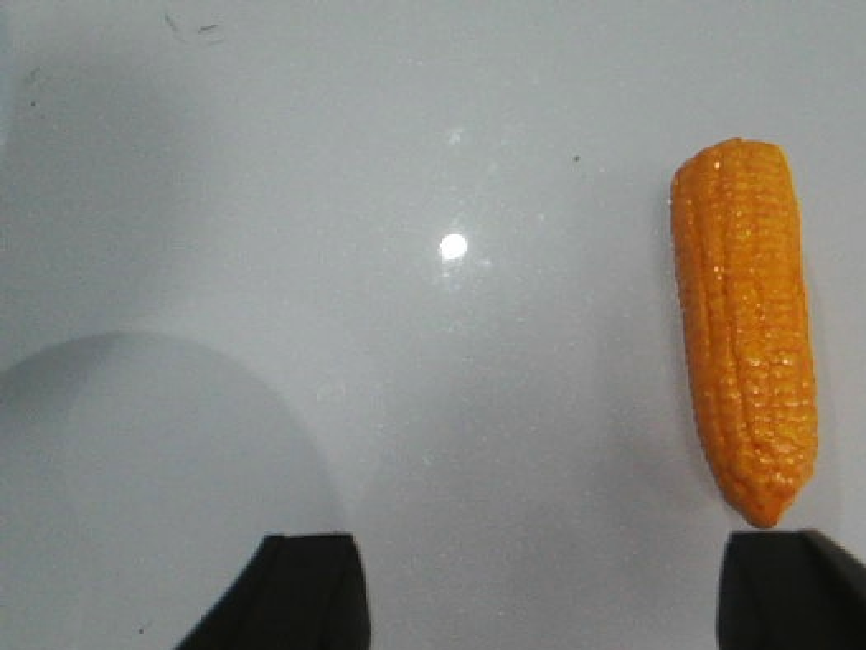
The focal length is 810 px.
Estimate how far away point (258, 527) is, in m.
0.30
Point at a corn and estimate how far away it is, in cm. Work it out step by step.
Pixel: (734, 210)
Edge pixels: (684, 340), (807, 326)
Size in the image = √((807 − 684)² + (340 − 326)²) = 124 px
Real size ≈ 3.9 cm
Depth = focal length × real size ÷ size in the image = 810 × 3.9 ÷ 124 = 25.5 cm
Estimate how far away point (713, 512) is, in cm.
28.3
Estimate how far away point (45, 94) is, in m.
0.39
